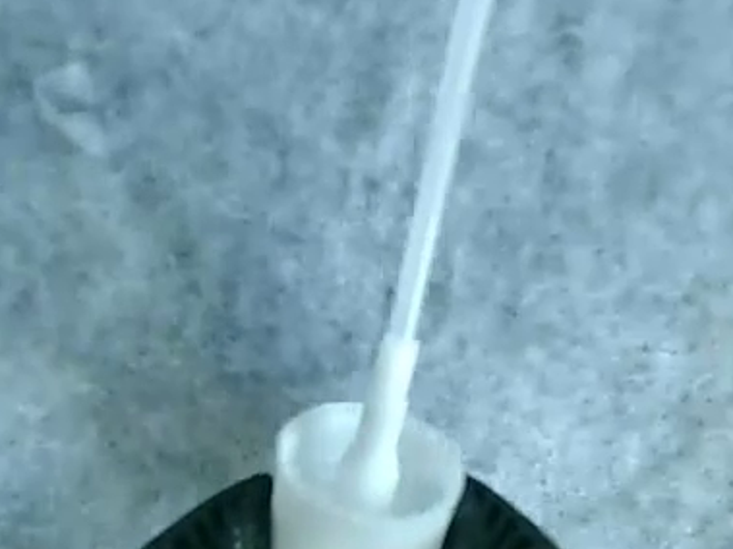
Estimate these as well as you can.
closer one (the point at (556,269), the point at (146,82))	the point at (146,82)
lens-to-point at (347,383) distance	13.6 centimetres
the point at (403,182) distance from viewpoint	13.0 centimetres
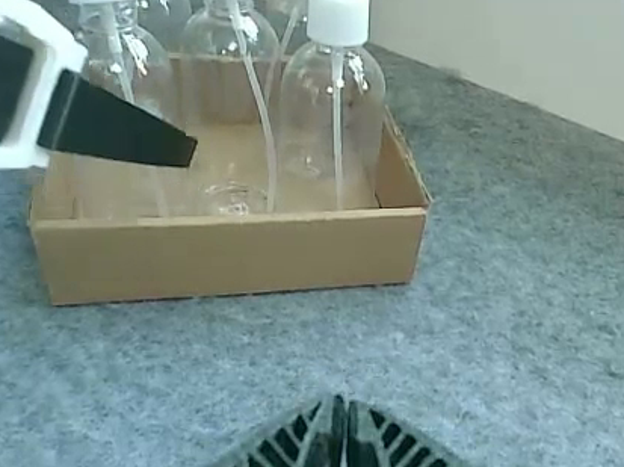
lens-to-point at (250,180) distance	36.9 centimetres
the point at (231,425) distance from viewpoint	24.5 centimetres
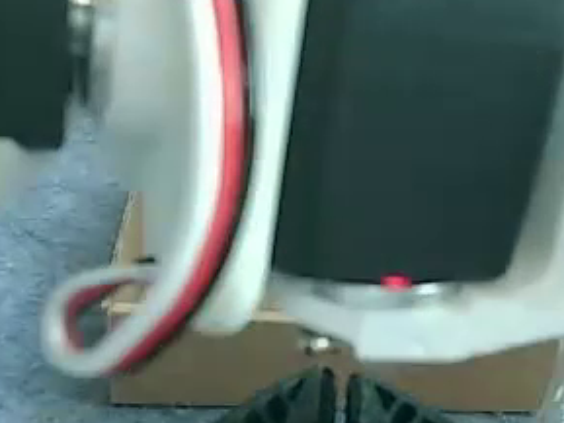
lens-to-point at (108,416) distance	30.2 centimetres
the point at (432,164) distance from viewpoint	7.7 centimetres
